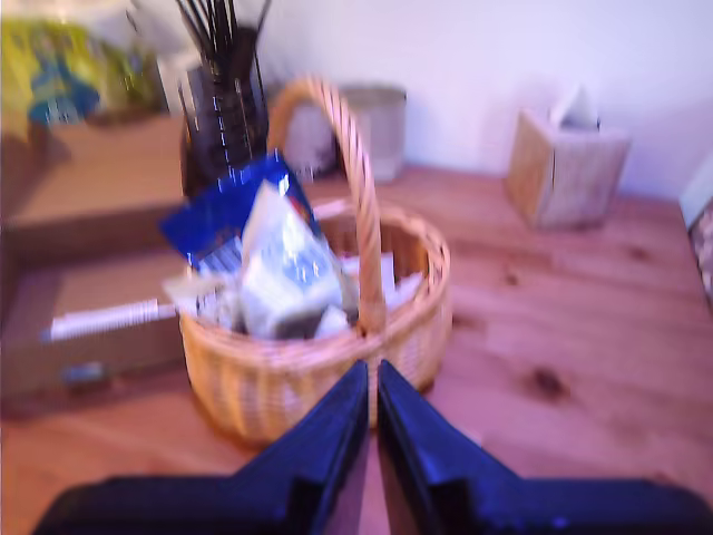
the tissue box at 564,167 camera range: 59.9 centimeters
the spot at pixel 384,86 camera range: 75.2 centimeters
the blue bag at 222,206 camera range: 37.2 centimeters
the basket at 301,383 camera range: 33.0 centimeters
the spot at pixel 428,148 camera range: 79.6 centimeters
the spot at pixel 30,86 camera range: 78.6 centimeters
